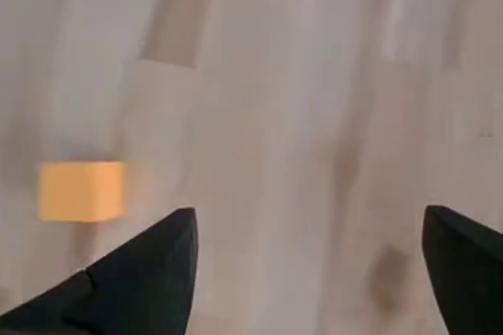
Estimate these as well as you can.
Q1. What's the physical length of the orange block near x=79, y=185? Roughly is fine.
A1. approximately 4 cm

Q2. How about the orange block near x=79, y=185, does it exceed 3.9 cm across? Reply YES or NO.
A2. NO

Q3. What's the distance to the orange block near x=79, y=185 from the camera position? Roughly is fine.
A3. approximately 23 cm

